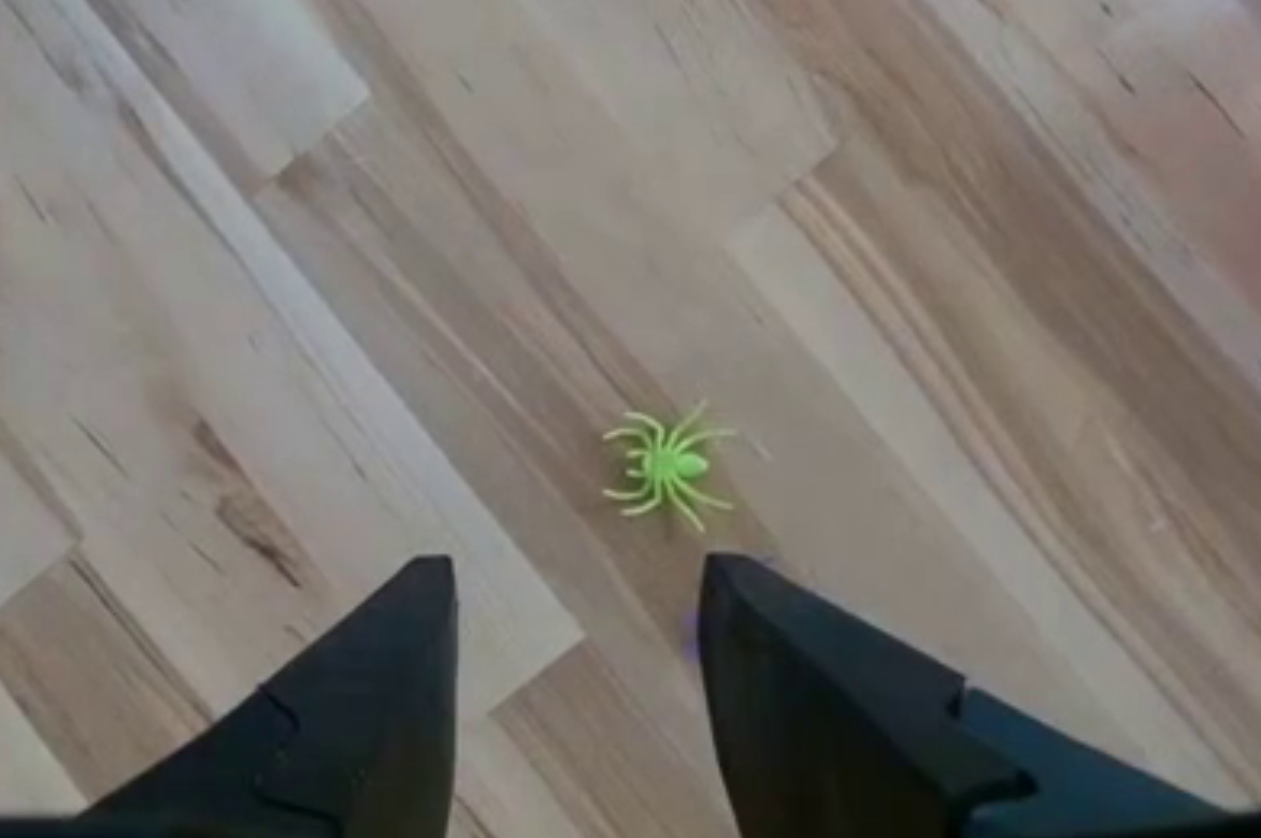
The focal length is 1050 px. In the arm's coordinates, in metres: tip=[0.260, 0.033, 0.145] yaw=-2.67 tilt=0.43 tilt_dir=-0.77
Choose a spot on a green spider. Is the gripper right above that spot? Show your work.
Green spider: at (662, 452)
Spot straight below the gripper: (624, 523)
Error right in the image ≈ 0.009 m
Error up in the image ≈ 0.018 m
Image right, in the arm's axes = (cos(yaw), sin(yaw)) = (cos(-2.67), sin(-2.67)) = (-0.891, -0.454)
Image up, in the arm's axes = (-sin(yaw), cos(yaw)) = (0.454, -0.891)
Move = error right × image right + error up × image up = 0.009 × (-0.891, -0.454) + 0.018 × (0.454, -0.891) = (0.000, -0.020) m
Goal = tip + move = (0.260, 0.033) + (0.000, -0.020) = (0.260, 0.013) m
Length of the move = √(0.000² + (-0.020)²) = 0.02000 m
Lined up (within 0.02 m)? 0.02000 ≥ 0.02, so no
